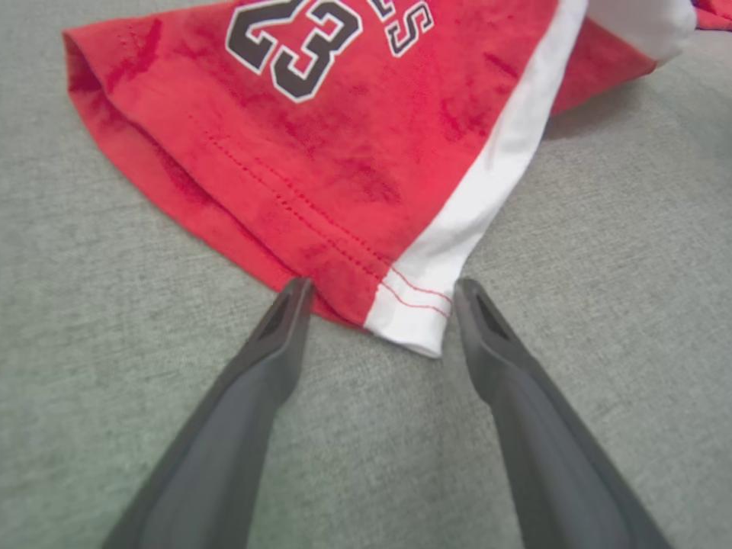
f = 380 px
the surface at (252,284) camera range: 4.2 inches.
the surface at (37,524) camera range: 3.0 inches.
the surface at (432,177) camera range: 4.3 inches.
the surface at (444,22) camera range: 4.5 inches.
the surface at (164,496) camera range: 2.2 inches.
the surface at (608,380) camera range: 4.2 inches.
